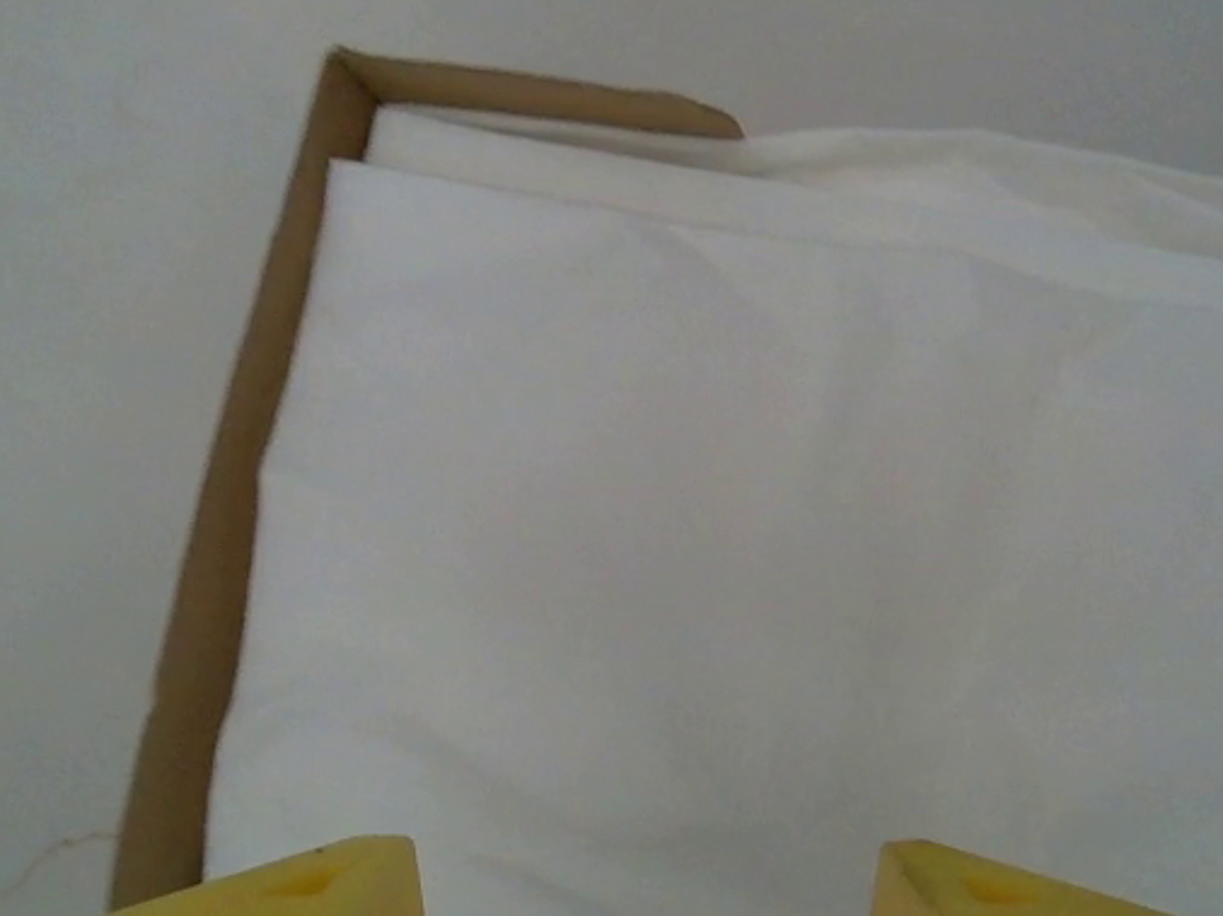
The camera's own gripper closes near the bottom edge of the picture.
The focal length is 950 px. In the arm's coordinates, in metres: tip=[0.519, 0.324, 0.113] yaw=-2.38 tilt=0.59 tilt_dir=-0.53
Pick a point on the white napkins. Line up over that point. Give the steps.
White napkins: at (832, 496)
Where the gripper would land: (699, 805)
Offset right in the image: about 0.019 m
Offset up in the image: about 0.045 m
Image right, in the arm's axes = (cos(yaw), sin(yaw)) = (cos(-2.38), sin(-2.38)) = (-0.724, -0.690)
Image up, in the arm's axes = (-sin(yaw), cos(yaw)) = (0.690, -0.724)
Move = offset right * image right + offset up * image up = 0.019 * (-0.724, -0.690) + 0.045 * (0.690, -0.724) = (0.017, -0.046) m
Goal = tip + move = (0.519, 0.324) + (0.017, -0.046) = (0.536, 0.278) m
Distance to move = sqrt(0.017^2 + (-0.046)^2) = 0.049 m
Lined up before moving (within 0.02 m)? 0.049 >= 0.02, so no
